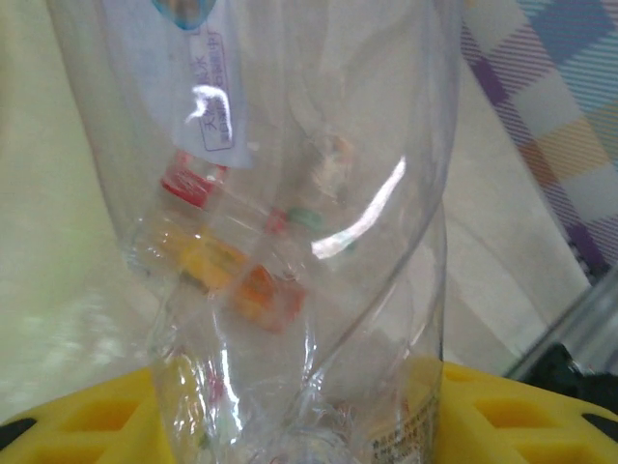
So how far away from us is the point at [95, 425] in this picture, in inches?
The point at [95, 425] sits about 2.8 in away.
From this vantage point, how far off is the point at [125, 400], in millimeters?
Roughly 70 mm.
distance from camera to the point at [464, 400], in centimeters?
Roughly 6.7 cm.
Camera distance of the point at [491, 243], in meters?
About 0.574 m.
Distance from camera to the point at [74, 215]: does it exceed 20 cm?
Yes.
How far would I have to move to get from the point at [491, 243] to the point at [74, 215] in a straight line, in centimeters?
The distance is about 55.4 cm.
